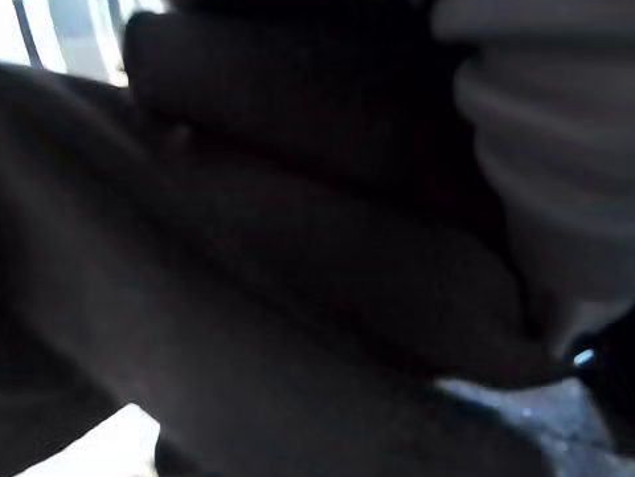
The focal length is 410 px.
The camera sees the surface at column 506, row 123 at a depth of 6.6 cm.
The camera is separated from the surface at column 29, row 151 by 8.0 cm.
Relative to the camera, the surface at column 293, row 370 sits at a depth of 6.5 cm.
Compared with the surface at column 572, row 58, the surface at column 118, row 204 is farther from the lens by 2.3 cm.
